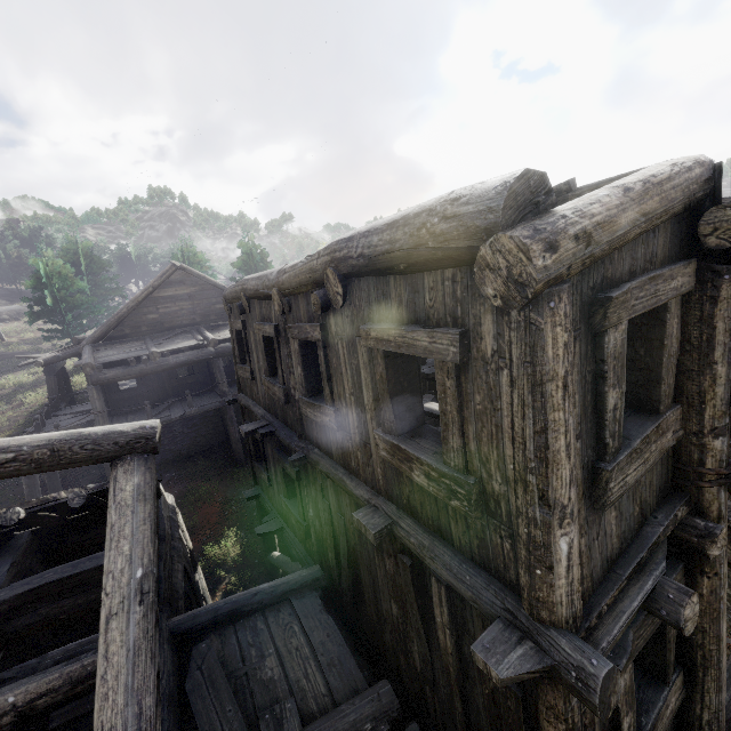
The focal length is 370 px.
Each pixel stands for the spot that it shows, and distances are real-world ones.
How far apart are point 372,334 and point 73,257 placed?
46590 mm

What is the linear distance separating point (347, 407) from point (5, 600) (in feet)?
20.9

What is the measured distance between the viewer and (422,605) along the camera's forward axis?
3924 mm

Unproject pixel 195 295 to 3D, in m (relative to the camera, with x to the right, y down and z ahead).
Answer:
(-8.20, -3.40, 17.67)

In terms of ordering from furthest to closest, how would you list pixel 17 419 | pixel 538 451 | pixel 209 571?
pixel 17 419, pixel 209 571, pixel 538 451

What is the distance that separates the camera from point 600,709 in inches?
83.8

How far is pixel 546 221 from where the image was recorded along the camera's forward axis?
2.10m

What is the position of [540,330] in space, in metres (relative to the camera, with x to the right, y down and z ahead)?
(1.03, -0.20, 2.14)

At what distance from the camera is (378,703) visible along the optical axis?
13.3 ft

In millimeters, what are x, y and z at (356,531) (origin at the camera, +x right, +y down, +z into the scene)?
(-117, 2263, 4977)

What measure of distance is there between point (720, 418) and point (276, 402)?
6464 mm

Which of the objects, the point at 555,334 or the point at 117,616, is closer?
the point at 555,334

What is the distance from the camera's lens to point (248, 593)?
5.60 m

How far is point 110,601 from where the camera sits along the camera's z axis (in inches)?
134

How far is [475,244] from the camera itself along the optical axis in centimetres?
228

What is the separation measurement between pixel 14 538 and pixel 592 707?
10.2 m

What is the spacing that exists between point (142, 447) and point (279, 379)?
265 centimetres

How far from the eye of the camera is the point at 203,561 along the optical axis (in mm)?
12172

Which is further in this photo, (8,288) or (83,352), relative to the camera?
(8,288)

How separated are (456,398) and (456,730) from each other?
12.7 feet

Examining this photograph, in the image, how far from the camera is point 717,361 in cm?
312

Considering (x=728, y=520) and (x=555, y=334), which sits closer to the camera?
(x=555, y=334)

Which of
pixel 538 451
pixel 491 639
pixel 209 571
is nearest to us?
pixel 538 451
